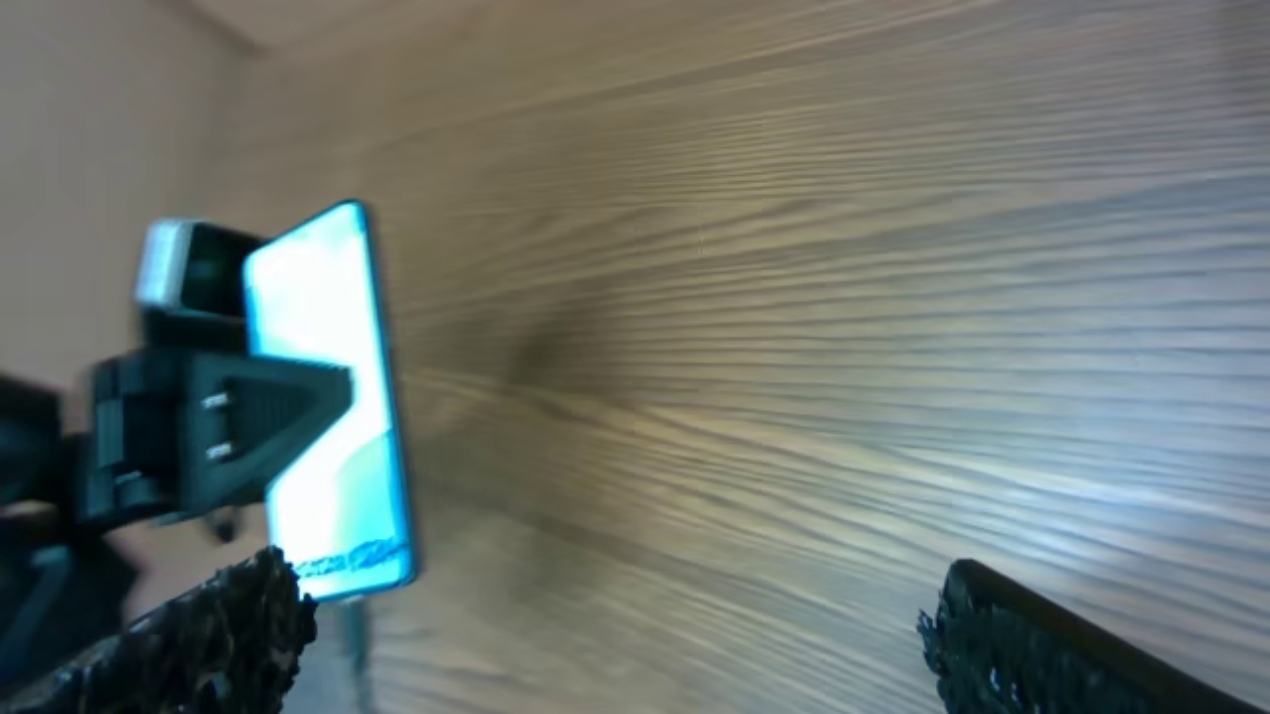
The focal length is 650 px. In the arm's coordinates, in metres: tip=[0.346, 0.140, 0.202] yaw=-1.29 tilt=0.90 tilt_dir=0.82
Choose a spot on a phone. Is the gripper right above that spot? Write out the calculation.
Phone: pixel (338, 498)
Where the gripper would land: (906, 571)
Gap right in the picture ≈ -0.180 m
Gap up in the picture ≈ 0.025 m
Picture right, in the arm's axes = (cos(yaw), sin(yaw)) = (cos(-1.29), sin(-1.29)) = (0.277, -0.961)
Picture up, in the arm's axes = (-sin(yaw), cos(yaw)) = (0.961, 0.277)
Move = gap right × picture right + gap up × picture up = -0.180 × (0.277, -0.961) + 0.025 × (0.961, 0.277) = (-0.026, 0.180) m
Goal = tip + move = (0.346, 0.140) + (-0.026, 0.180) = (0.320, 0.320) m
Length of the move = √((-0.026)² + 0.180²) = 0.182 m
Lined up (within 0.02 m)? 0.182 ≥ 0.02, so no
